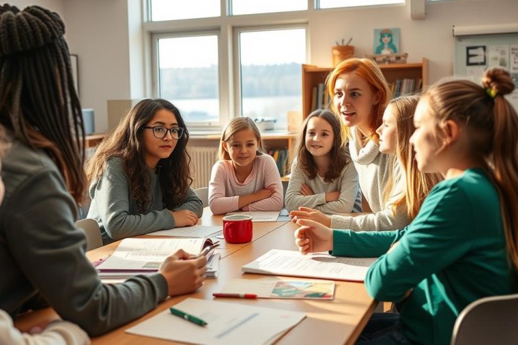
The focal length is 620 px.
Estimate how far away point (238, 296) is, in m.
1.455
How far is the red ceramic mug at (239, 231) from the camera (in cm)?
208.2
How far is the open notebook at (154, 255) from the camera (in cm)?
186.1
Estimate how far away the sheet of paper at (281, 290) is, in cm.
152.0
